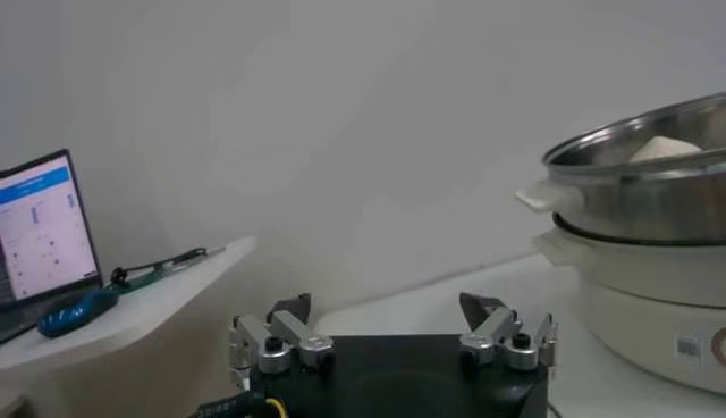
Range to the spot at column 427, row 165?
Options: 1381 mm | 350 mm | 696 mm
696 mm

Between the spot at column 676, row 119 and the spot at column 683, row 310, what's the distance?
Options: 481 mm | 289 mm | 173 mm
289 mm

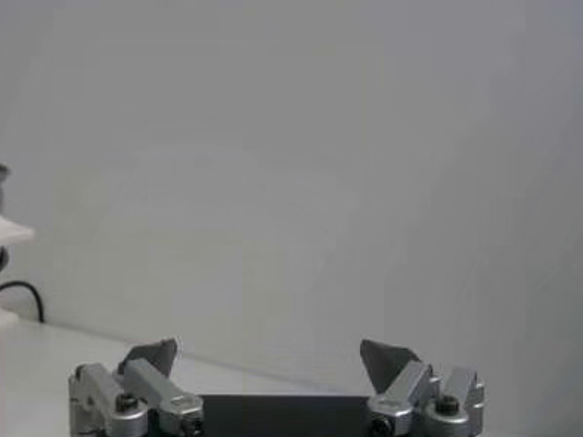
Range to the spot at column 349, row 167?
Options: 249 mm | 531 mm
531 mm

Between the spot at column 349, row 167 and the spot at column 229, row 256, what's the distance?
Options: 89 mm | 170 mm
170 mm

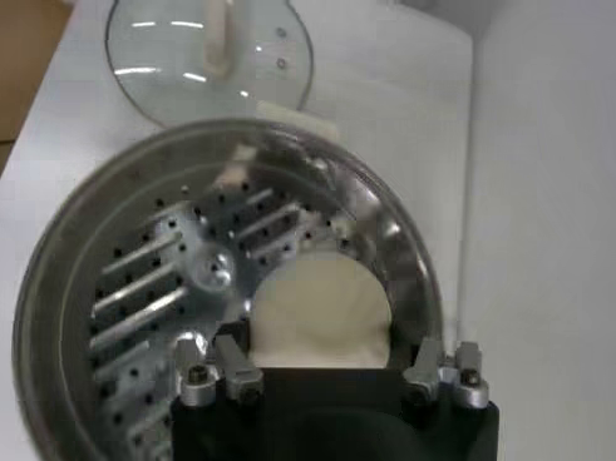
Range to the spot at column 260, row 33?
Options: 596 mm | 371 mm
596 mm

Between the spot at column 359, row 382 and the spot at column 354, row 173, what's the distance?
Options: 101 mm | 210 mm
210 mm

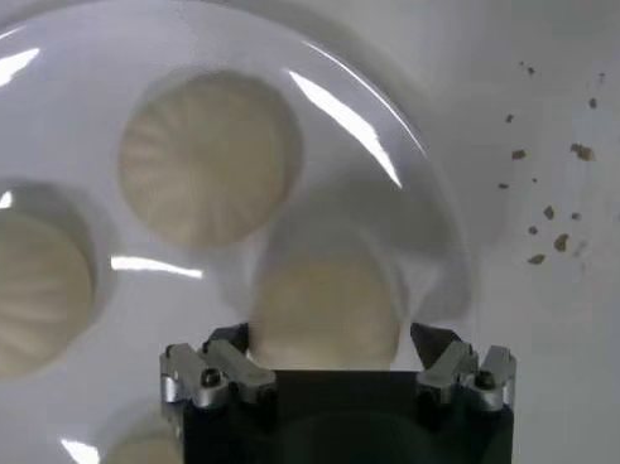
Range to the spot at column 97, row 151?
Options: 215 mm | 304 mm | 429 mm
215 mm

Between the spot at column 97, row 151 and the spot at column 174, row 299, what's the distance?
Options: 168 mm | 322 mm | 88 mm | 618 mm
88 mm

